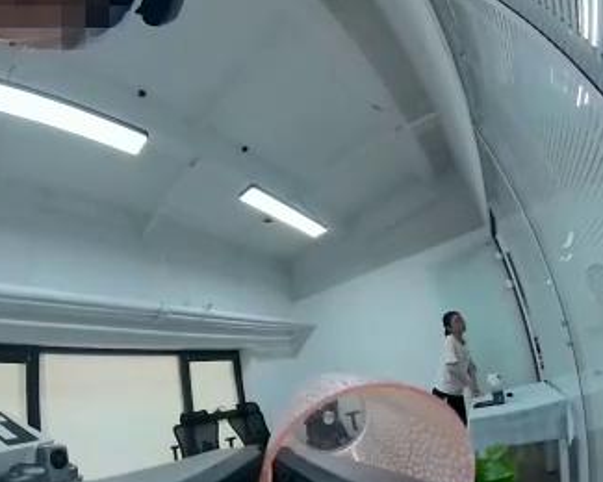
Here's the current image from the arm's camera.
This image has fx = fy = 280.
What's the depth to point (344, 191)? About 3.875 metres
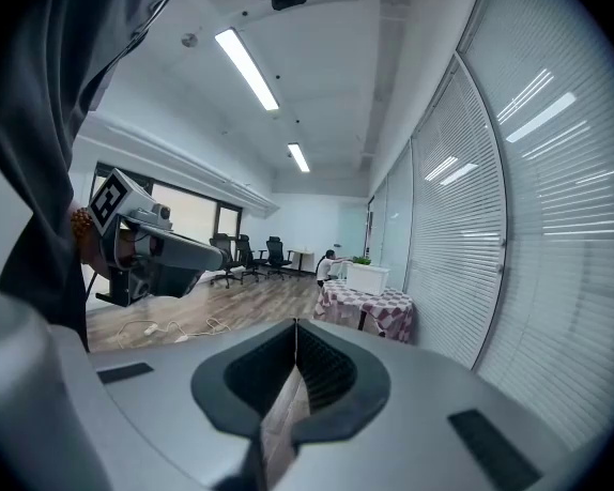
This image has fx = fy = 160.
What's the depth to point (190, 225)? About 2.817 metres
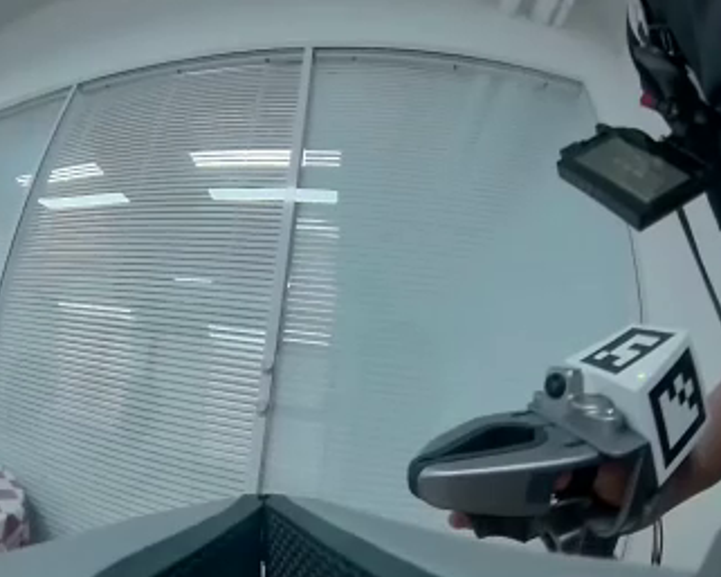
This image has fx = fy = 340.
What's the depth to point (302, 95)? About 1.160 metres
